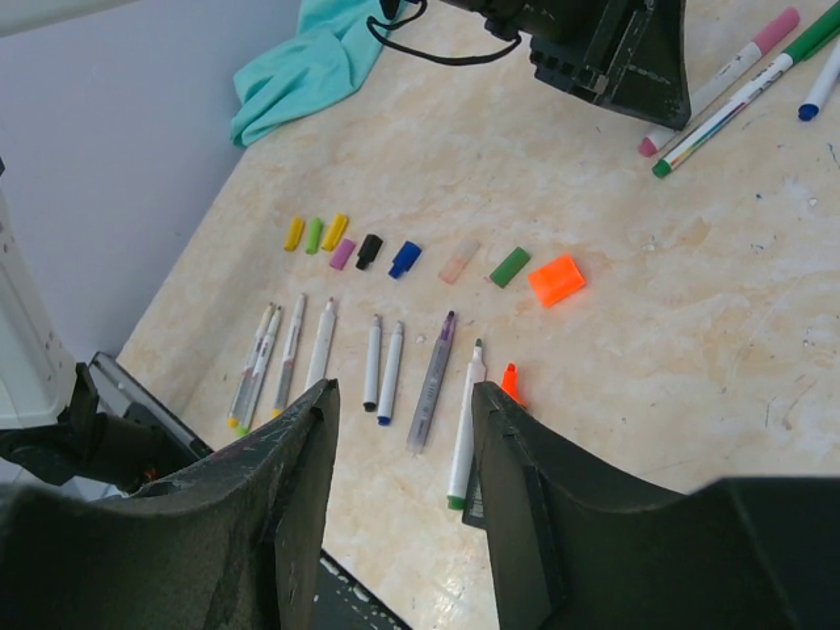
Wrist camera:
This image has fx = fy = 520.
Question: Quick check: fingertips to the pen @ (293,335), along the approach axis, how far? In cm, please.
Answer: roughly 21.7 cm

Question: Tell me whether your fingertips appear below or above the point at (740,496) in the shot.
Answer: above

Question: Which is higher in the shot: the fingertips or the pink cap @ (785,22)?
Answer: the pink cap @ (785,22)

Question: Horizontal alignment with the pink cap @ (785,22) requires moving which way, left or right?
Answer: right

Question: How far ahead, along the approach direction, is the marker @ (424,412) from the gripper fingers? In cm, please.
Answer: roughly 9.5 cm

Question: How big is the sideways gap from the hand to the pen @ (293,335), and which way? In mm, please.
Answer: left: 113 mm

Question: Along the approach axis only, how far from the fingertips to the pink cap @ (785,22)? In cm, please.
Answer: roughly 27.4 cm

